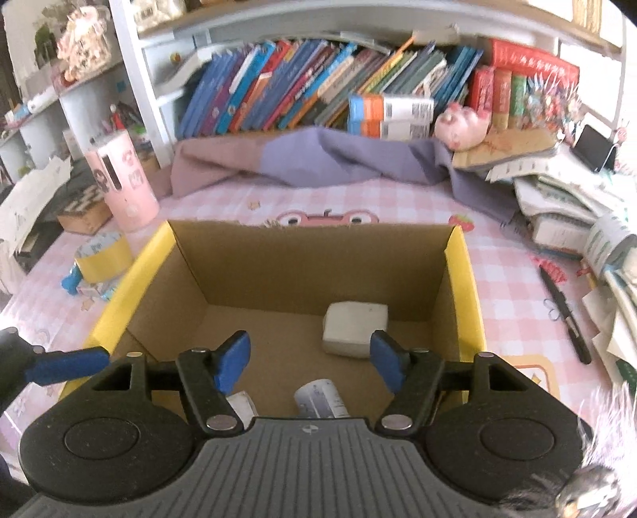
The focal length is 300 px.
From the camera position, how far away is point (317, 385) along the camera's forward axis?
0.213 m

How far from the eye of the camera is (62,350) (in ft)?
0.964

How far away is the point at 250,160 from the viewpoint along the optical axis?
46.9 centimetres

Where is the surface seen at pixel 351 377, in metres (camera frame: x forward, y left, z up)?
(0.249, -0.038, -0.099)

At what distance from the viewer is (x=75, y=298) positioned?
0.363m

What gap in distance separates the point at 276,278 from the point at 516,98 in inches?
23.01

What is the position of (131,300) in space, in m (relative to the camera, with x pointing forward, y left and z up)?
(0.200, 0.136, -0.027)

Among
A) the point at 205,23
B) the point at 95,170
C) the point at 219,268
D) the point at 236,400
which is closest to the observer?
the point at 236,400

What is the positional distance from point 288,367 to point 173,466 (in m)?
0.229

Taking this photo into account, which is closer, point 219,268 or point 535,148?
point 219,268

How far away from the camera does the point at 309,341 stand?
280mm

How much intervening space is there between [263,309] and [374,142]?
34.0 cm

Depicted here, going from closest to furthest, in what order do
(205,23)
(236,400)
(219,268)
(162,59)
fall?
(236,400) → (219,268) → (205,23) → (162,59)

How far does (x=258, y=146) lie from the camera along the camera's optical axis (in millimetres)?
466

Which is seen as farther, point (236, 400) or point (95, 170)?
point (95, 170)

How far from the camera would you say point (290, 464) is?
0.045 m

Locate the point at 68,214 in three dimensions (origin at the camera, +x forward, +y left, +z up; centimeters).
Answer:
(47.4, 51.1, 10.9)

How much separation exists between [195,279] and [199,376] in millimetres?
236

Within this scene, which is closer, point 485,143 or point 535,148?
point 535,148

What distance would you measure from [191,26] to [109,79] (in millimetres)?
531

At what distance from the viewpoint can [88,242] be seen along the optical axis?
378mm

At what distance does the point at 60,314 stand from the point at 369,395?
17.94 inches

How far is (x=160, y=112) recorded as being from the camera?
1.775 feet
